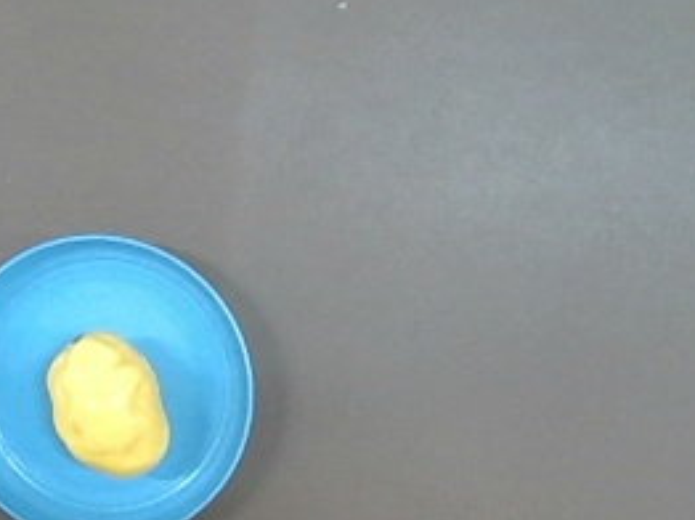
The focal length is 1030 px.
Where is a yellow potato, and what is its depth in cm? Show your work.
Pixel: (102, 386)
Edge pixels: (88, 335), (125, 476)
Size in pixels = √((125 - 88)² + (476 - 335)²) = 146 px
Real size ≈ 9.0 cm
Distance from the camera = focal length · real size / size in pixels = 1030 · 9.0 / 146 = 63.5 cm
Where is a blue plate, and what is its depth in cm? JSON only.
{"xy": [67, 287], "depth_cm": 65.3}
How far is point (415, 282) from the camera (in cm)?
65.0
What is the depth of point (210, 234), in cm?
65.5
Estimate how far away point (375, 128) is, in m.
0.640
